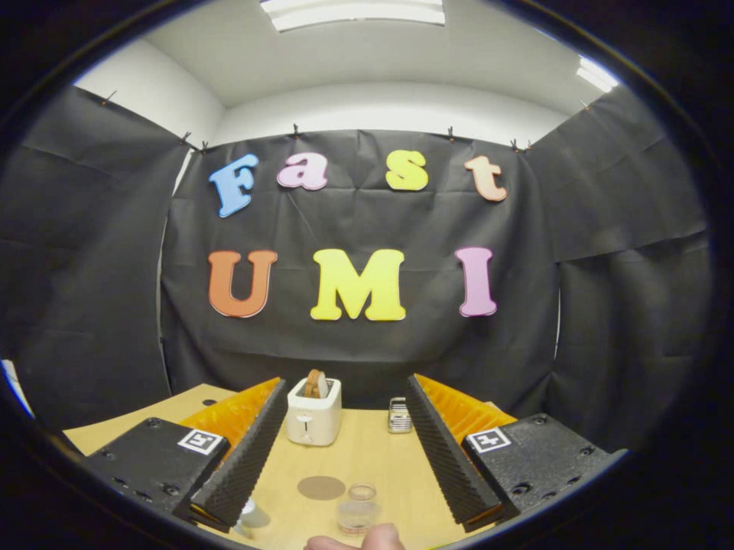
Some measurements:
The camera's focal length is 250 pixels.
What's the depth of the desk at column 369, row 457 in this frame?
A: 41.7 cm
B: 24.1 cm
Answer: A
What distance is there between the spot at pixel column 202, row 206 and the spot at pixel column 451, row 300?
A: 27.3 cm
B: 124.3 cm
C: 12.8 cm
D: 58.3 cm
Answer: B
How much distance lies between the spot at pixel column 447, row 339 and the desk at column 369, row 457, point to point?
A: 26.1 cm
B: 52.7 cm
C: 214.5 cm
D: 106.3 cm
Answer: B
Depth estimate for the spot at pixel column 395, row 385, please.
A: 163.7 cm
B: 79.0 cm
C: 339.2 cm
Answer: B
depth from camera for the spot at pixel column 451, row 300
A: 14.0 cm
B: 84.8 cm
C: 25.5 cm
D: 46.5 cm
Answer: B
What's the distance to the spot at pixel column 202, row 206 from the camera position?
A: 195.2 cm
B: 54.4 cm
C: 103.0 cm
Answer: C
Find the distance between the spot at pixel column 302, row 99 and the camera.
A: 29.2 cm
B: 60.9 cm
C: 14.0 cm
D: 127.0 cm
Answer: D
